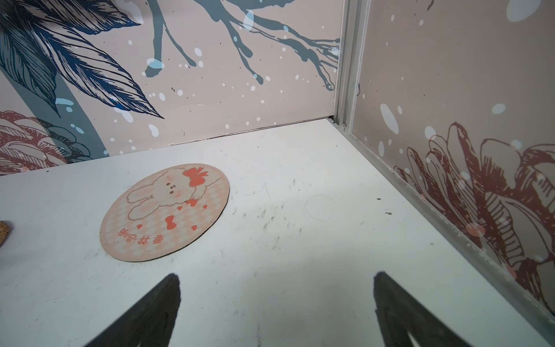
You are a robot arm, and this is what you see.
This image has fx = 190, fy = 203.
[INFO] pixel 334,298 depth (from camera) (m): 0.183
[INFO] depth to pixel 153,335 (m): 0.077
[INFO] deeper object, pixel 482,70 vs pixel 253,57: pixel 253,57
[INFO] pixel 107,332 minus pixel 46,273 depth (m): -0.162
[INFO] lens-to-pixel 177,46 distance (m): 0.382
